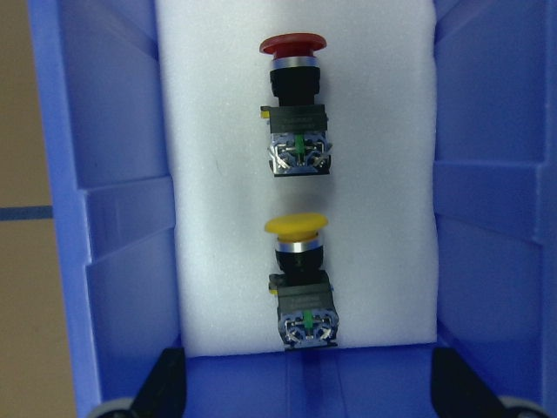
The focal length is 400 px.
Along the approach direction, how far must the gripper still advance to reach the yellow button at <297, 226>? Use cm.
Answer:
7.7 centimetres
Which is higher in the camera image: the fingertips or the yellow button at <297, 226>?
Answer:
the yellow button at <297, 226>
